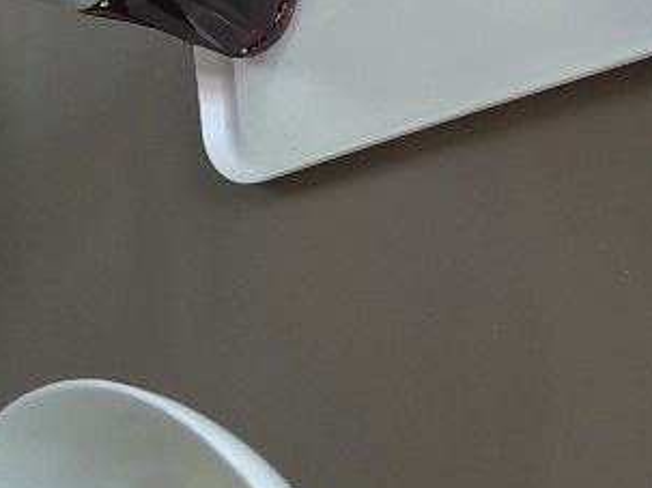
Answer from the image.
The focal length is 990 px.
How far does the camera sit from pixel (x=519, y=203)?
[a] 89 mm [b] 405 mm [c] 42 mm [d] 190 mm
b

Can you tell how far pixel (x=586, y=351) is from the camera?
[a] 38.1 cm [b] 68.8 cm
a

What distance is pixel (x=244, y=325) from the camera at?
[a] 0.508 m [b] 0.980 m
a

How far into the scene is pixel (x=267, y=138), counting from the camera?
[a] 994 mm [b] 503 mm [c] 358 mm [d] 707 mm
b

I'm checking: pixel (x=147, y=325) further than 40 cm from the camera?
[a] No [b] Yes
b

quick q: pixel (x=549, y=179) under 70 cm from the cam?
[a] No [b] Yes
b

